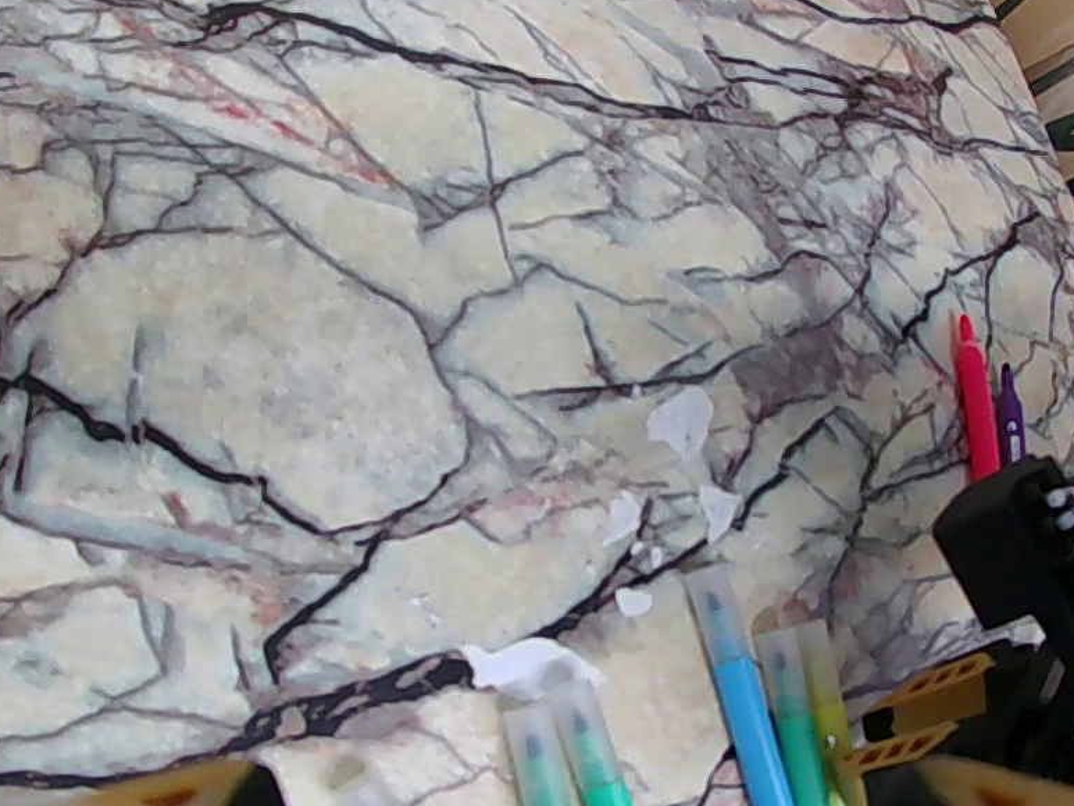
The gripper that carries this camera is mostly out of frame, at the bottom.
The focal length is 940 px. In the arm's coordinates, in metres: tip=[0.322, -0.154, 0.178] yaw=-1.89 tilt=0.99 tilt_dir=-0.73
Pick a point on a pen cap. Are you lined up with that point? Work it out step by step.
Pen cap: at (709, 588)
Going straight down, the gripper lands at: (210, 730)
Error right in the image ~ 0.173 m
Error up in the image ~ 0.056 m
Image right, in the arm's axes = (cos(yaw), sin(yaw)) = (cos(-1.89), sin(-1.89)) = (-0.314, -0.949)
Image up, in the arm's axes = (-sin(yaw), cos(yaw)) = (0.949, -0.314)
Move = error right * image right + error up * image up = 0.173 * (-0.314, -0.949) + 0.056 * (0.949, -0.314) = (-0.001, -0.182) m
Target = tip + move = (0.322, -0.154) + (-0.001, -0.182) = (0.321, -0.336) m
Length of the move = sqrt((-0.001)**2 + (-0.182)**2) = 0.182 m
Lined up (within 0.02 m)? 0.182 >= 0.02, so no
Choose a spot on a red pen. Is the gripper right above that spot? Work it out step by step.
Red pen: at (969, 362)
Going straight down, the gripper lands at: (210, 730)
Error right in the image ~ 0.371 m
Error up in the image ~ 0.187 m
Image right, in the arm's axes = (cos(yaw), sin(yaw)) = (cos(-1.89), sin(-1.89)) = (-0.314, -0.949)
Image up, in the arm's axes = (-sin(yaw), cos(yaw)) = (0.949, -0.314)
Move = error right * image right + error up * image up = 0.371 * (-0.314, -0.949) + 0.187 * (0.949, -0.314) = (0.061, -0.411) m
Target = tip + move = (0.322, -0.154) + (0.061, -0.411) = (0.383, -0.565) m
Length of the move = sqrt(0.061**2 + (-0.411)**2) = 0.416 m
Lined up (within 0.02 m)? 0.416 >= 0.02, so no
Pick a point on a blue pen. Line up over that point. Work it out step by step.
Blue pen: at (728, 648)
Going straight down, the gripper lands at: (210, 730)
Error right in the image ~ 0.178 m
Error up in the image ~ 0.034 m
Image right, in the arm's axes = (cos(yaw), sin(yaw)) = (cos(-1.89), sin(-1.89)) = (-0.314, -0.949)
Image up, in the arm's axes = (-sin(yaw), cos(yaw)) = (0.949, -0.314)
Move = error right * image right + error up * image up = 0.178 * (-0.314, -0.949) + 0.034 * (0.949, -0.314) = (-0.024, -0.180) m
Target = tip + move = (0.322, -0.154) + (-0.024, -0.180) = (0.298, -0.334) m
Length of the move = sqrt((-0.024)**2 + (-0.180)**2) = 0.182 m
Already lined up (within 0.02 m)? 0.182 >= 0.02, so no
